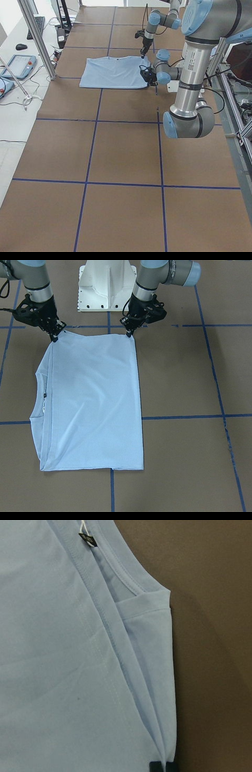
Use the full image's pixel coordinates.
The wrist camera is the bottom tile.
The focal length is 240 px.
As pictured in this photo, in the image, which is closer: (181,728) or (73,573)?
(181,728)

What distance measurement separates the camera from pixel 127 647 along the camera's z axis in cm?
21.6

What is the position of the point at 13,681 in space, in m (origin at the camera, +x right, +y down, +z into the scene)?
(-0.105, 0.034, 0.234)

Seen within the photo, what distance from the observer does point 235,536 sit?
21.6 centimetres

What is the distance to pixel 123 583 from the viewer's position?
0.749 feet

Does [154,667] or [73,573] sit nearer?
[154,667]

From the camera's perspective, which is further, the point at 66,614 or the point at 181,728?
the point at 66,614

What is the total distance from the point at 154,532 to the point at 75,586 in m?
0.09

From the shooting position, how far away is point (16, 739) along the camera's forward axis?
224 mm

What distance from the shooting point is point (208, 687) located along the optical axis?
0.20 m

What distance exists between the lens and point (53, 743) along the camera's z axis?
217mm

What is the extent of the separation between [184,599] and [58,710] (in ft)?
0.49

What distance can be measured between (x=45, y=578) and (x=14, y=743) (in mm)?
157

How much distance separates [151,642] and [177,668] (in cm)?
3.2

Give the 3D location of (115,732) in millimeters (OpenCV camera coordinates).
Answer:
(-9, 72, 202)

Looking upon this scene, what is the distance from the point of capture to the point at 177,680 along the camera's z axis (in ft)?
0.68

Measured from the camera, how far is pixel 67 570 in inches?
9.51
